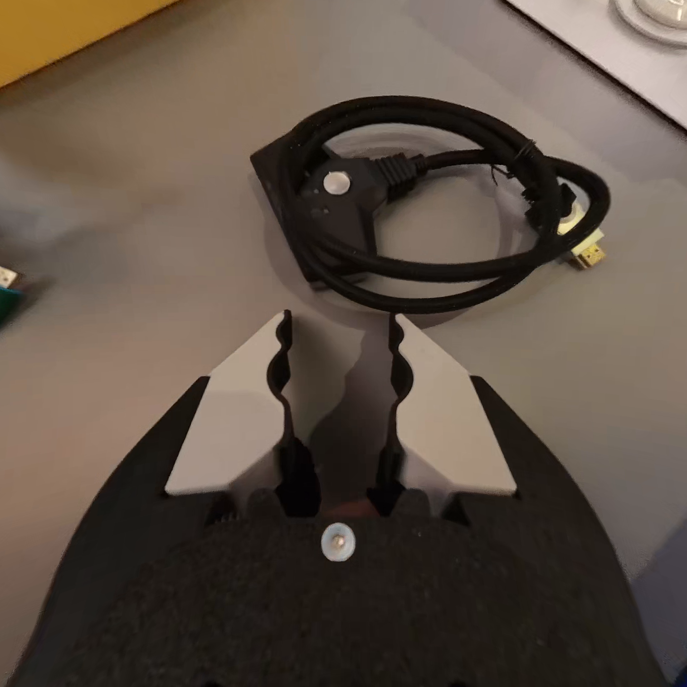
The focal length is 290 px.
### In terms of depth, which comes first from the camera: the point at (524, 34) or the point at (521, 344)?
The point at (521, 344)

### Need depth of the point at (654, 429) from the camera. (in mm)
~141 mm

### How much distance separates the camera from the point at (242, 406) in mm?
~81 mm

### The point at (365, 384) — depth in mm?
~148 mm

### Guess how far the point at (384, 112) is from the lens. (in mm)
~168 mm

